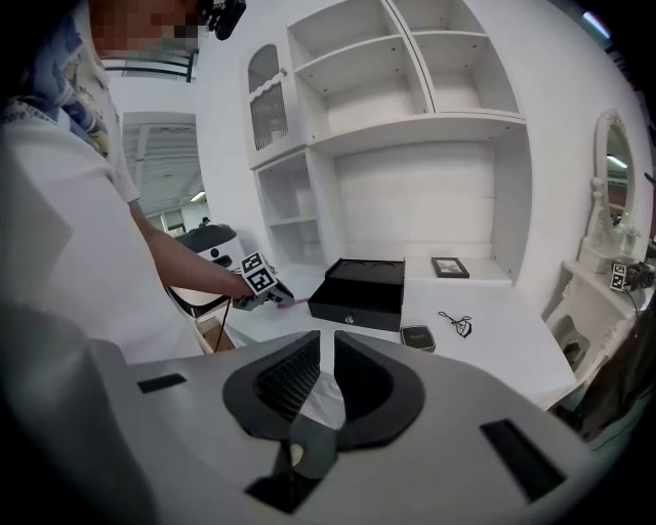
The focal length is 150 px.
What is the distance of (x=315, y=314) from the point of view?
0.412m

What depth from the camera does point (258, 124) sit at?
490mm

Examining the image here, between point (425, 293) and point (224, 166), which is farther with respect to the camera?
point (224, 166)

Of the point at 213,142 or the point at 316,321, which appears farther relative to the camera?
the point at 213,142

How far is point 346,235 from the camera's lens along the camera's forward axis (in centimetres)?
78.1

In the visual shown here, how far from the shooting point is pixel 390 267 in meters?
0.489

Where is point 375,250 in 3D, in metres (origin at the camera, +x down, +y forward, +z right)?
(-0.038, 0.742, 0.229)

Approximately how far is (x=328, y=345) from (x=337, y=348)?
0.270 meters

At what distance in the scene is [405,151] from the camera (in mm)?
524

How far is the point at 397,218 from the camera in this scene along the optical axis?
64.7cm

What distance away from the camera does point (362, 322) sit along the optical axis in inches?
13.83

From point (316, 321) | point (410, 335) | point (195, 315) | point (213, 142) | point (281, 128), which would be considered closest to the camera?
point (410, 335)

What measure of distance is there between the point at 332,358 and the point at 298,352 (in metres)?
0.263

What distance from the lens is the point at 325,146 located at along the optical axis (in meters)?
0.486

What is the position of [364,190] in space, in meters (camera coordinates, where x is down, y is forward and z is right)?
(-0.309, 0.661, 0.160)

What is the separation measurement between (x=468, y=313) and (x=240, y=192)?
138.3 centimetres

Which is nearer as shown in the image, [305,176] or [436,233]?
[436,233]

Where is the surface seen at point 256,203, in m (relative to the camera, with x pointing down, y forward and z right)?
(-0.373, 0.966, -0.489)

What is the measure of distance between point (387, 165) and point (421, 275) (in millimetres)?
467

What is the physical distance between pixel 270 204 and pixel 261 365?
715mm

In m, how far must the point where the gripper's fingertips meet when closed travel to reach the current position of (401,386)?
0.069

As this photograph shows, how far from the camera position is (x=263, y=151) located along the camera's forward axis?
0.517m

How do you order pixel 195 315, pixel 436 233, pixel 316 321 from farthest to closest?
pixel 195 315
pixel 436 233
pixel 316 321

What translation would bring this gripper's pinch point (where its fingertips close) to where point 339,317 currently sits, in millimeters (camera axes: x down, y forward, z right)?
(95, 270, 34)

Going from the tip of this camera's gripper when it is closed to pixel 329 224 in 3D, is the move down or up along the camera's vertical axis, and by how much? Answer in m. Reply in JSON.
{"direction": "up", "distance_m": 0.190}

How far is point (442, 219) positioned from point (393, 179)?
269mm

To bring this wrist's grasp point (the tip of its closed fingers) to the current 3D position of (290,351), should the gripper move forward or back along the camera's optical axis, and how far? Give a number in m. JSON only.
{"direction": "back", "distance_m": 0.030}
